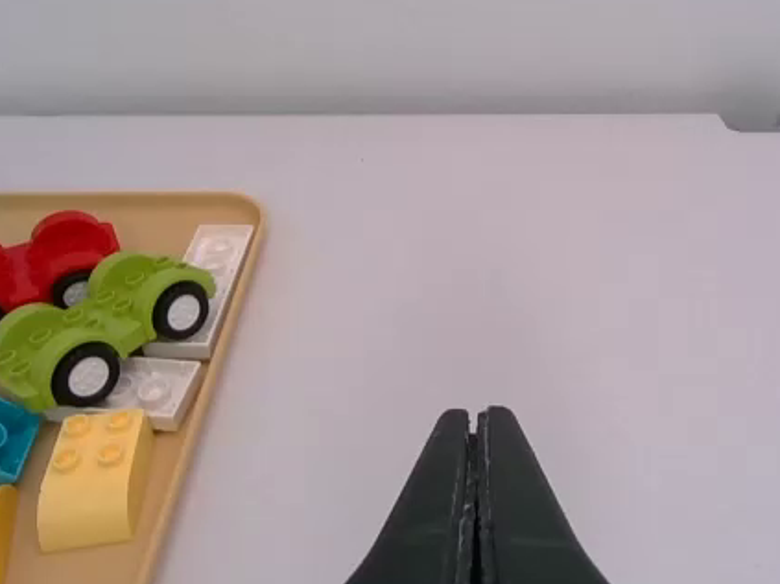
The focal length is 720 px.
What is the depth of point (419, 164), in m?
0.500
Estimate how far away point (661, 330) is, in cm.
36.9
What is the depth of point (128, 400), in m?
0.312
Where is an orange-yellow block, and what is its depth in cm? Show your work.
Location: (96, 470)
Edge pixels: (86, 545), (102, 414)
Apparent size = √((102 − 86)² + (545 − 414)²) = 132 px
Actual size ≈ 4.9 cm
Depth = focal length × actual size ÷ apparent size = 720 × 4.9 ÷ 132 = 26.7 cm
